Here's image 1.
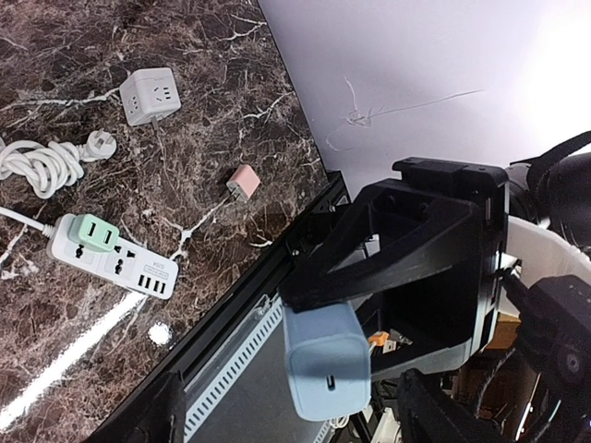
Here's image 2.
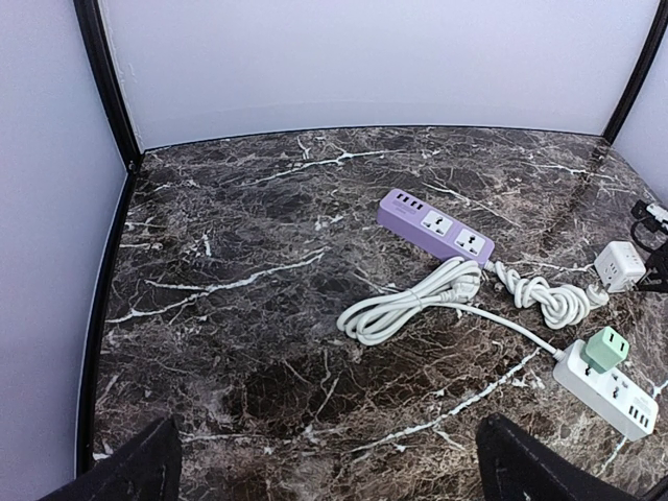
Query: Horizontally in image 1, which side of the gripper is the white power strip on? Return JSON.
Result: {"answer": "left"}
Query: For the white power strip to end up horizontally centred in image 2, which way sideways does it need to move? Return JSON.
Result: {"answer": "left"}
